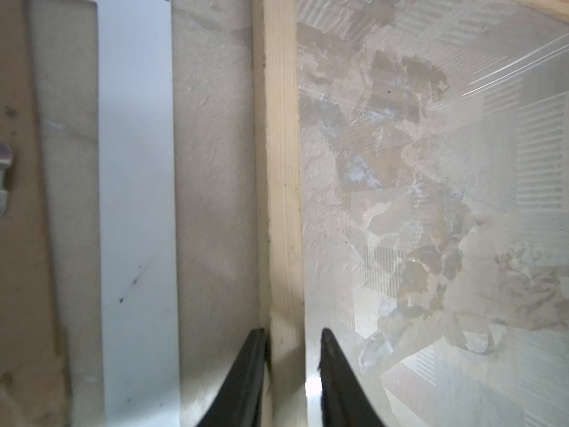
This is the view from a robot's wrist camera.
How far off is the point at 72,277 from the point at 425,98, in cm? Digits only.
19.2
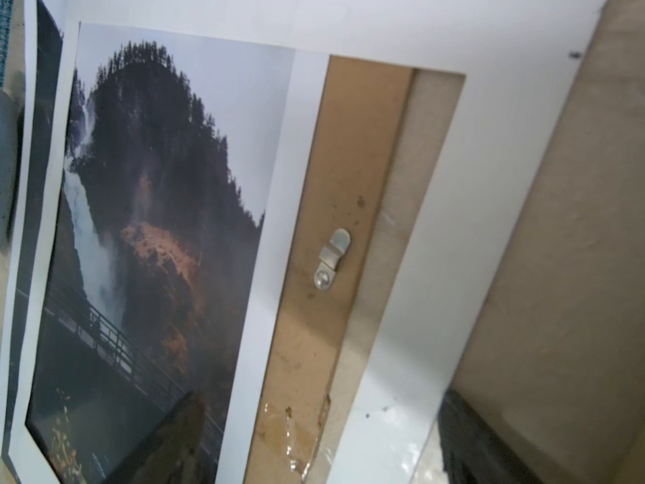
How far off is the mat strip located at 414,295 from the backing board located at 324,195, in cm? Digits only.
4.4
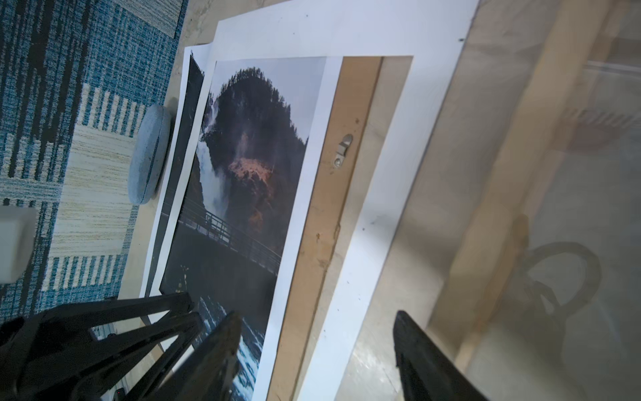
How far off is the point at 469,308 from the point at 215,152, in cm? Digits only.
27.1
